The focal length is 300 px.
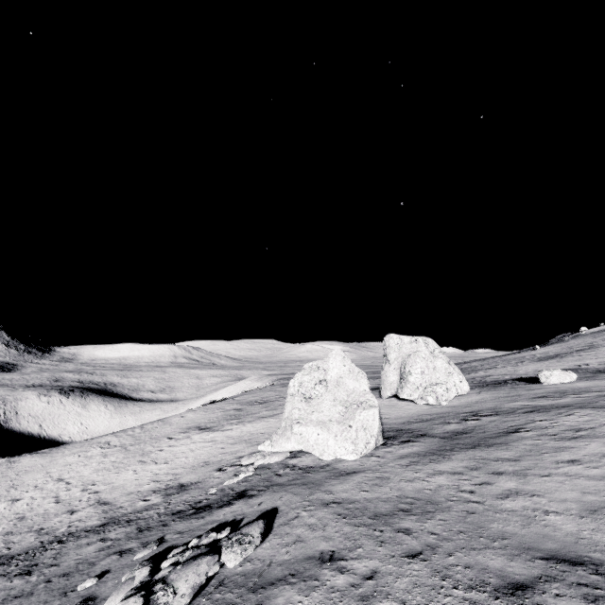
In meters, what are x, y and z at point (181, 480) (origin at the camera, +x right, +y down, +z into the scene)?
(-8.16, 12.07, 20.48)

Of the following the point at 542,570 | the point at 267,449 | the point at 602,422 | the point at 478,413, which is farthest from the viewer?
the point at 478,413

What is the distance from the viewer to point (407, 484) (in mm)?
11852

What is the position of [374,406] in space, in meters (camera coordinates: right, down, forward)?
(4.31, 6.18, 18.05)

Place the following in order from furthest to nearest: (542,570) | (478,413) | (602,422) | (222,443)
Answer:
(222,443) > (478,413) > (602,422) > (542,570)

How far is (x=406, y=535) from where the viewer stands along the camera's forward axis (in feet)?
28.4

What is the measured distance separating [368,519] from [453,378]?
18.9 metres

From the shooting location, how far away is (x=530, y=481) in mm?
10352

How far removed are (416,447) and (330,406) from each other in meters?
5.17

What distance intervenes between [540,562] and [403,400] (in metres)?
21.7

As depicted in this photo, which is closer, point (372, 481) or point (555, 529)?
point (555, 529)

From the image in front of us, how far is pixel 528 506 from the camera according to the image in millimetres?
9156

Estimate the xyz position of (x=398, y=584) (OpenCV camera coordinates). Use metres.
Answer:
(2.21, 6.49, 6.96)

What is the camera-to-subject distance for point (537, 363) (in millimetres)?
41031

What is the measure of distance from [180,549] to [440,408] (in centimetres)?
1959

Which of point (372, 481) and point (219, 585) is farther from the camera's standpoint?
point (372, 481)

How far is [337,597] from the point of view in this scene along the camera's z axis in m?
6.91

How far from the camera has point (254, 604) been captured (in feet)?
23.7

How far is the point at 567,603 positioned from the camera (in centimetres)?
585

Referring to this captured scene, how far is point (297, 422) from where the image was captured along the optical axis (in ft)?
56.7

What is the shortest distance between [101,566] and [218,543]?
5.79 metres

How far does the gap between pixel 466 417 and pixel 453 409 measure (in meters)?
3.08

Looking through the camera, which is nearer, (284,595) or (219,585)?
(284,595)
